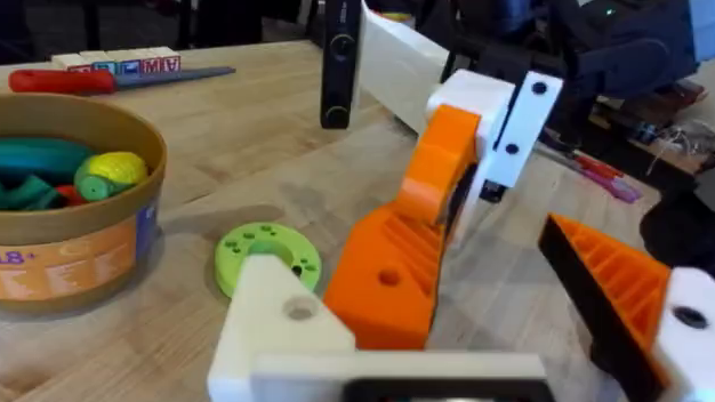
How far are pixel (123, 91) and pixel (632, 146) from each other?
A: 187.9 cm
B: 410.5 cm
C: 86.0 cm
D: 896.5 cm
A
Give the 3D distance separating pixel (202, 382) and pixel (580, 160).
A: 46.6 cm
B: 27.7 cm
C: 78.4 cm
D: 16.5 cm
C
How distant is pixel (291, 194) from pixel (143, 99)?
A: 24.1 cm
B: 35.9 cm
A
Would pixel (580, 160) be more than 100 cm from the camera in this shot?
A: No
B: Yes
A
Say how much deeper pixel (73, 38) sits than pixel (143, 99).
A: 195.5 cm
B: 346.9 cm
A
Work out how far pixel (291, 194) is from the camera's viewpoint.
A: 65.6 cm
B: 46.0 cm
B
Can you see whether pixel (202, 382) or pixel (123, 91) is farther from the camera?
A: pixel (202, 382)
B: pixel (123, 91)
B
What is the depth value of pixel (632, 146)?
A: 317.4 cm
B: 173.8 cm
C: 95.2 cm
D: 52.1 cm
B
